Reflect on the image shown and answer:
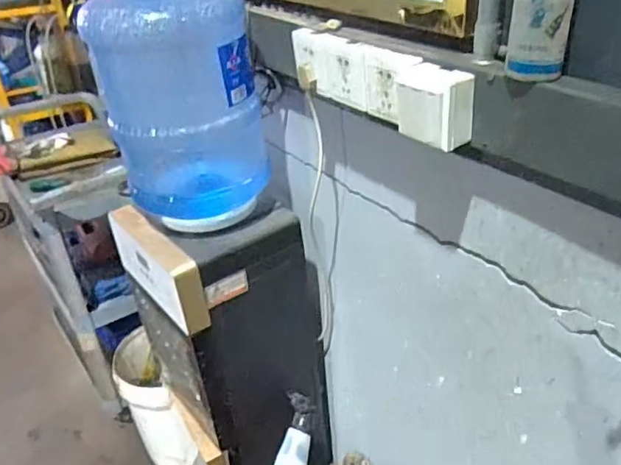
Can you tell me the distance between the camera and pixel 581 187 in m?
0.625

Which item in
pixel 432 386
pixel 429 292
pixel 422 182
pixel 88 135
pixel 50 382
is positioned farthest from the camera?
pixel 50 382

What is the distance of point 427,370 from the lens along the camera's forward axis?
3.460 ft

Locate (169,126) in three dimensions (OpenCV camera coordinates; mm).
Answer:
(-231, -175, 964)

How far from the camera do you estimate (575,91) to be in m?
0.588

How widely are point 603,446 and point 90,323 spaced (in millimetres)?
1464

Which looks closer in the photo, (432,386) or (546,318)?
(546,318)

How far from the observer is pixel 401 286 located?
102.8 cm

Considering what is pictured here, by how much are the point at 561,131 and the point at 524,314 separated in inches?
11.34

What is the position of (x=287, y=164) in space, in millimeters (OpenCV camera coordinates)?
(-48, -145, 1234)

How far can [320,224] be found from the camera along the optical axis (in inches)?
46.53

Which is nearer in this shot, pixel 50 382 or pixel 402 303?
pixel 402 303

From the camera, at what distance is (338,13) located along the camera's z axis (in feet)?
2.981

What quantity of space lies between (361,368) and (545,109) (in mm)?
807

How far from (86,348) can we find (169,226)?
0.864 meters

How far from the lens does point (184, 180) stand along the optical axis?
1029 mm

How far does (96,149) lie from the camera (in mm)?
2036

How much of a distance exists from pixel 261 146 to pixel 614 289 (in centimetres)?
65.2

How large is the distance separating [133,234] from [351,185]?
0.438 metres

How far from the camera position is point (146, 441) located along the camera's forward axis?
6.018 feet

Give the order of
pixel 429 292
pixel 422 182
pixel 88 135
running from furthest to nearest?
1. pixel 88 135
2. pixel 429 292
3. pixel 422 182

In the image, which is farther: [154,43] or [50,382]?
[50,382]

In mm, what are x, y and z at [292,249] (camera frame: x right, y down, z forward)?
(-36, 33, 1141)
